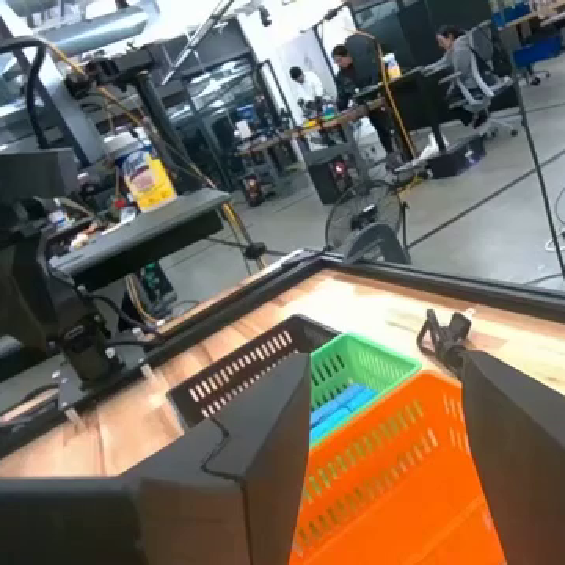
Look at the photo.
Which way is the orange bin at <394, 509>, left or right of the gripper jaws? Right
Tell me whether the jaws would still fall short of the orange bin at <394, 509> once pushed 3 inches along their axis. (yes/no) Yes
